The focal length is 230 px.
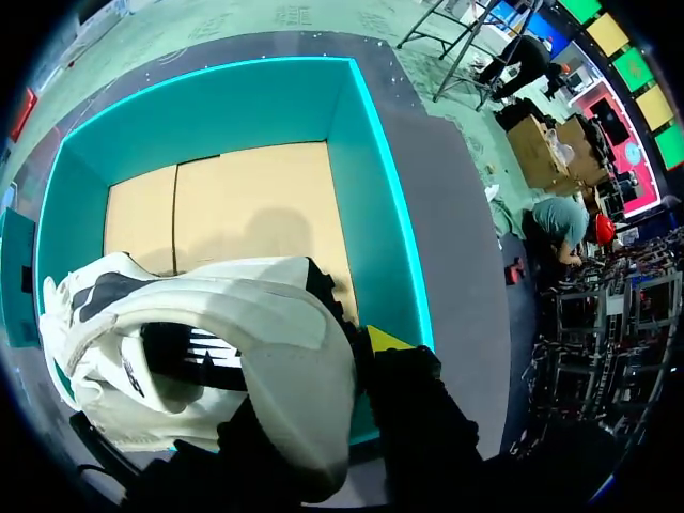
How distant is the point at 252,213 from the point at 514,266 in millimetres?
1678

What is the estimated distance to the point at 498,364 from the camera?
293mm

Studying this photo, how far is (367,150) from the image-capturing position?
6.35 inches

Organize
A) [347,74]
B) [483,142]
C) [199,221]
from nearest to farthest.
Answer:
[347,74] → [199,221] → [483,142]

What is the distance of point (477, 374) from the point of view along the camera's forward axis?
279mm

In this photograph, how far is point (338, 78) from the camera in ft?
0.586

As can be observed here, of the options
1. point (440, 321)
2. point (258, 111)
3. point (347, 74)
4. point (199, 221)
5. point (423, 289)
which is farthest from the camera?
point (440, 321)

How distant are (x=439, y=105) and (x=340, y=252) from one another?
1.844m

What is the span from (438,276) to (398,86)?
176.6cm

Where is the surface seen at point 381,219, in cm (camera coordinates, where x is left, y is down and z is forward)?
(-2.4, -1.9, 16.0)

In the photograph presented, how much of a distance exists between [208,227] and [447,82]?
186.2 centimetres

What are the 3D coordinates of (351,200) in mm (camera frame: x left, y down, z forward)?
(-4, -44, 217)

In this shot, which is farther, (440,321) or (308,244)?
(440,321)

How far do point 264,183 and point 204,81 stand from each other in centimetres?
14.4

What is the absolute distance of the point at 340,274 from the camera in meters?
0.255

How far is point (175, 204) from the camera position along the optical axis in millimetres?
222

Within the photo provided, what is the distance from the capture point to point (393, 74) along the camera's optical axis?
1.468m

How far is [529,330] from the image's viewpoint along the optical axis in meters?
1.272

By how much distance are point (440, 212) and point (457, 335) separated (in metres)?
0.184

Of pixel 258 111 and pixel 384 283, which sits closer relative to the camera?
pixel 384 283

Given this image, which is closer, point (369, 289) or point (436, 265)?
point (369, 289)

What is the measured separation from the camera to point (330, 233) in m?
0.262

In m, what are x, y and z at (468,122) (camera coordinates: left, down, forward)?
(-1.038, -1.056, 1.521)
